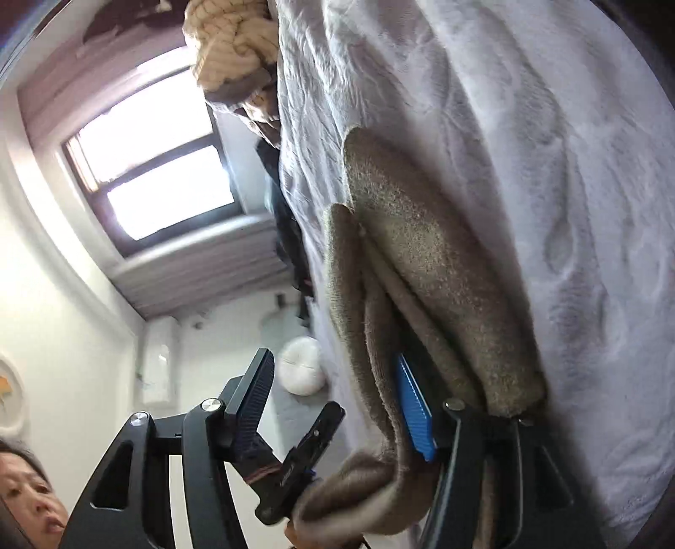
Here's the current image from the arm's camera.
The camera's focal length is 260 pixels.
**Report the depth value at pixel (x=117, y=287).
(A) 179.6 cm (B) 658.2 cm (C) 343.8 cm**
A

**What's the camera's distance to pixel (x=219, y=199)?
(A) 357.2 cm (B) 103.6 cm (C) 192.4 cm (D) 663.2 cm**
C

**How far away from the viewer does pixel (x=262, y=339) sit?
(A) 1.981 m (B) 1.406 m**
A

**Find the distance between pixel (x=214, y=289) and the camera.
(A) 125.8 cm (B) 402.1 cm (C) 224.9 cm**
C

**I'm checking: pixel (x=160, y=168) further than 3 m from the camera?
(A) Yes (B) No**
B

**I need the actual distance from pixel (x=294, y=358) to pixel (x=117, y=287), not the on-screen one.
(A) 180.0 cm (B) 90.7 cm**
A

